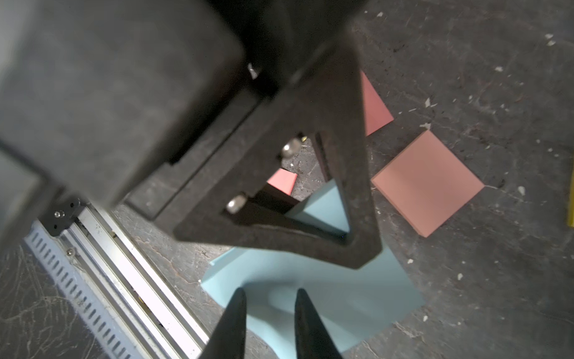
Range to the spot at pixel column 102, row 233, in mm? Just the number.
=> 282
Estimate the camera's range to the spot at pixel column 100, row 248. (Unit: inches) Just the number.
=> 11.1
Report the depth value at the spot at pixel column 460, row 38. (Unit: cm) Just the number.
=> 24.6
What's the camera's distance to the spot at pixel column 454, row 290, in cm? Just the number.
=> 24.6
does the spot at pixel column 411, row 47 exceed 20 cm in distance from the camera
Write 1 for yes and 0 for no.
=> 1
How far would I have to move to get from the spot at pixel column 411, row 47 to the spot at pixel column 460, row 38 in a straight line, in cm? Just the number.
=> 5.0
